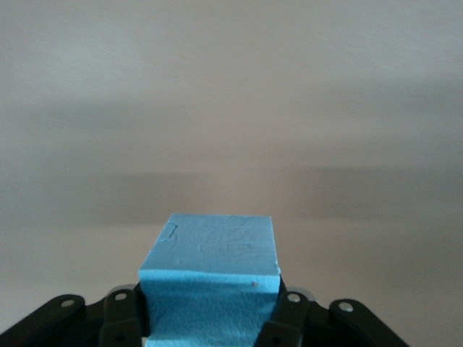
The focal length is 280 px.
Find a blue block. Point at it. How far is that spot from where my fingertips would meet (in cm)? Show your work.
Where the fingertips would meet: pixel (216, 282), depth ≈ 16.4 cm
Blue block: pixel (210, 272), depth ≈ 11.5 cm
Ahead = object depth − fingertip depth = 11.5 − 16.4 = -4.9 cm
Right of the fingertips ≈ 0.1 cm
Down from the fingertips ≈ -2.3 cm
Total distance = √(ahead² + right² + down²) = √((-4.9)² + 0.1² + (-2.3)²) = 5.4 cm
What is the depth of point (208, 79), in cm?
28.3
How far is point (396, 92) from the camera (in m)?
0.272
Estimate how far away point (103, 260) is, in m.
0.369
